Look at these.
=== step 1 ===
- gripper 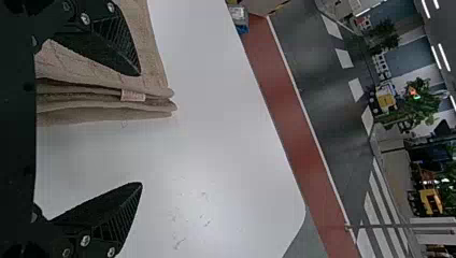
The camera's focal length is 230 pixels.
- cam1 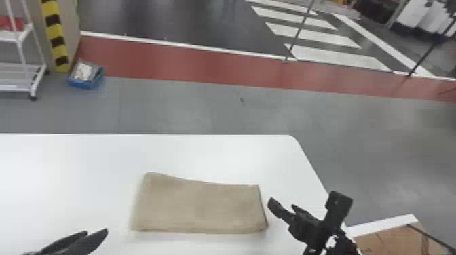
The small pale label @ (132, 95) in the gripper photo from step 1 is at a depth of 25 cm.
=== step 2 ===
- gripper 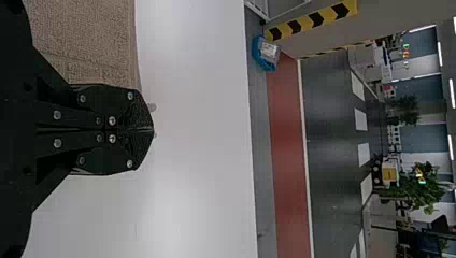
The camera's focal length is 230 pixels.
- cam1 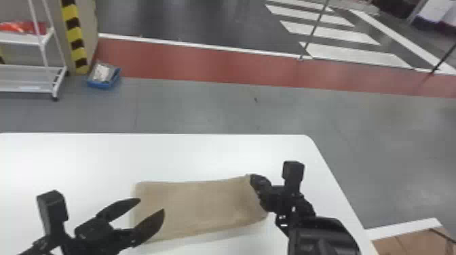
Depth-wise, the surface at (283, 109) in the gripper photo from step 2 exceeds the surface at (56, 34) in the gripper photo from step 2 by 229 cm.
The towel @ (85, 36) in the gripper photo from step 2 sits 21 cm from the camera.
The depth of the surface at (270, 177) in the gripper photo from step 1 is 45 cm.
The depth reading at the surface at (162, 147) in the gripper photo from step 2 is 27 cm.
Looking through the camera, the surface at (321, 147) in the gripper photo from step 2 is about 347 cm away.
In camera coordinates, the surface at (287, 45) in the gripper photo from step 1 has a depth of 326 cm.
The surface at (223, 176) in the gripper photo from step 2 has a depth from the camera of 35 cm.
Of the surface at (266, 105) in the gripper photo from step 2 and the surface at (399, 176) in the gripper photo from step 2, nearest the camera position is the surface at (266, 105) in the gripper photo from step 2.
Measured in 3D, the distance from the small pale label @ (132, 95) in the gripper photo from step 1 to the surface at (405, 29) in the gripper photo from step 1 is 1454 cm.
